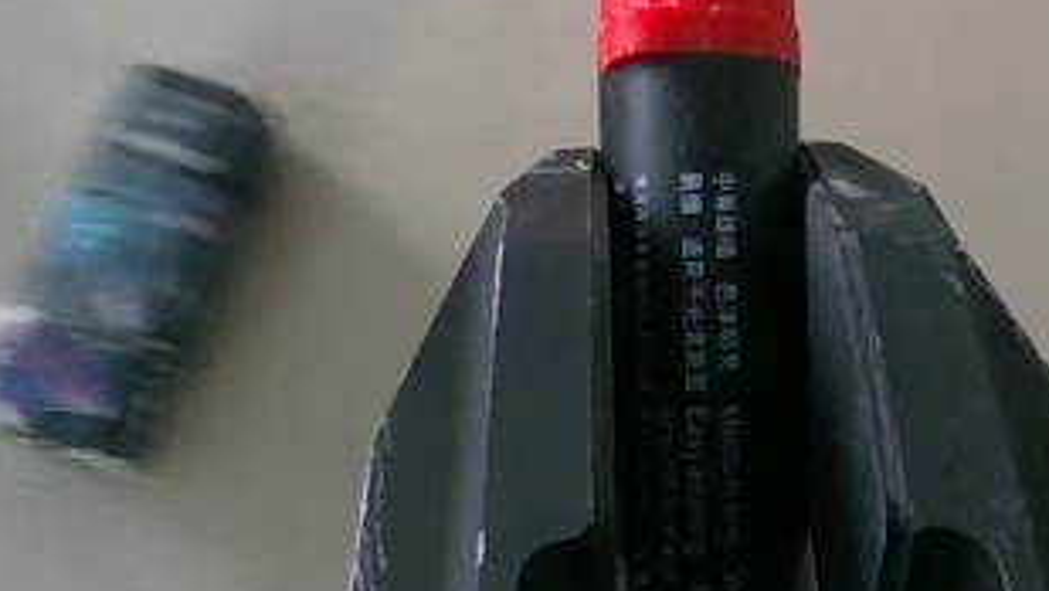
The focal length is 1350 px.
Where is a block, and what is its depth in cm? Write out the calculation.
Pixel: (110, 266)
Opposite edges: (41, 444), (222, 83)
Size in the image = sqrt((222 - 41)^2 + (444 - 83)^2) = 404 px
True size: about 4.2 cm
Distance from the camera = focal length * true size / size in the image = 1350 * 4.2 / 404 = 14.0 cm
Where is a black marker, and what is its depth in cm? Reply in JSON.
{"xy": [701, 86], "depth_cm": 11.0}
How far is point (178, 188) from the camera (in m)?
0.142
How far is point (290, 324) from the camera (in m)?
0.154
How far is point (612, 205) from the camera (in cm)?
11.0
